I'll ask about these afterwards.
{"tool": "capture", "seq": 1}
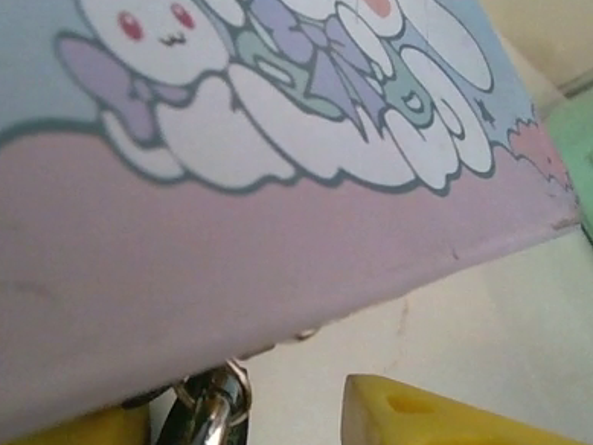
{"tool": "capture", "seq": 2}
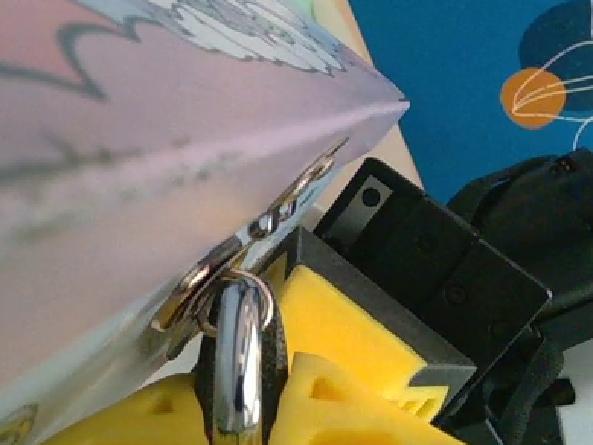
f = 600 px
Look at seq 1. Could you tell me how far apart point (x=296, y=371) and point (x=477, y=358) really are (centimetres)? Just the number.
10.8
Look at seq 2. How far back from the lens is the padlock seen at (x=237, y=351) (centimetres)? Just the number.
7.6
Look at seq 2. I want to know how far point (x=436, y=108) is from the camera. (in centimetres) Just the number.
64.7
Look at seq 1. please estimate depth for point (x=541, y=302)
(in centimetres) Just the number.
32.5
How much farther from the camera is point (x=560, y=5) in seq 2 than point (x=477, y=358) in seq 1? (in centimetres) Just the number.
36.9
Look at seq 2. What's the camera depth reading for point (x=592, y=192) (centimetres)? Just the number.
23.7
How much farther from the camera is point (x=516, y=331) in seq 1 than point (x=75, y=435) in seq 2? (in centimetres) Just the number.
20.9
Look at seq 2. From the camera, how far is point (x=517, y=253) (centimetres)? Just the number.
24.4
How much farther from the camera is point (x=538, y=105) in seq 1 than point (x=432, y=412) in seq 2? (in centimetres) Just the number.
40.4
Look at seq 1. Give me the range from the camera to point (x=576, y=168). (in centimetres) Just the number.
46.0
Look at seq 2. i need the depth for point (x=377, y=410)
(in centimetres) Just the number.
8.0
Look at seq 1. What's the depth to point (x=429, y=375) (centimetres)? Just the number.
20.5
